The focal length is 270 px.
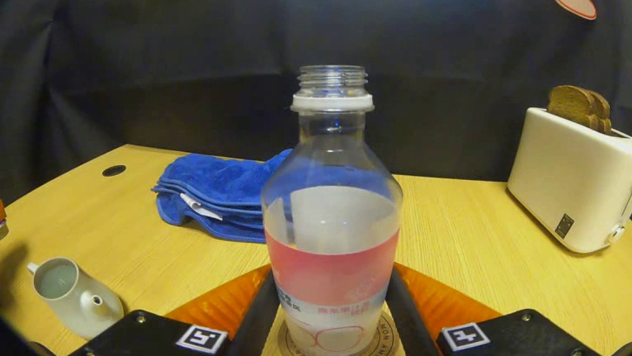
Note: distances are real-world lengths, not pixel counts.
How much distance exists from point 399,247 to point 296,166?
0.224 meters

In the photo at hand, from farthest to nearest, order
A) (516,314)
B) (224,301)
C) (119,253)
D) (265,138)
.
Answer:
1. (265,138)
2. (119,253)
3. (224,301)
4. (516,314)

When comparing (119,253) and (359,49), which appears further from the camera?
(359,49)

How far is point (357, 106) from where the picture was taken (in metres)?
0.088

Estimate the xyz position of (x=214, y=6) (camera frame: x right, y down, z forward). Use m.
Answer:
(-0.198, -0.354, 0.367)

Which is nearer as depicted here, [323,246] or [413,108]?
[323,246]

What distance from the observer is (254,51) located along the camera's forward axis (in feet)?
1.310

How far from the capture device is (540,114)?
26.5 centimetres

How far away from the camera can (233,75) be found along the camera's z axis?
0.431 m

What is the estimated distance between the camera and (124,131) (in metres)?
0.593

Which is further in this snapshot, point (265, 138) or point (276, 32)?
point (265, 138)

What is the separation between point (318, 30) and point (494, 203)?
41.4cm

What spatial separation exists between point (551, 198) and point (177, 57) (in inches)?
27.10

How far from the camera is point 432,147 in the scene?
0.410 meters

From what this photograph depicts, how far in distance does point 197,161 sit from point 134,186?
16.9 centimetres

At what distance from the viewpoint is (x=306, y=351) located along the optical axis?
0.133 m

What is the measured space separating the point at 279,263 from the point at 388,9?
407 millimetres

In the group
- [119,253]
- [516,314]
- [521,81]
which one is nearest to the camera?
[516,314]

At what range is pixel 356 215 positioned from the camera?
89 mm

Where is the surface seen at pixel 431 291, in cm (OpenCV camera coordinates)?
(5.3, 6.2, 10.6)

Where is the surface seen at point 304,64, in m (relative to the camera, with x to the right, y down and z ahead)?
(-0.020, -0.206, 0.391)

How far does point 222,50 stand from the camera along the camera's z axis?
410 millimetres
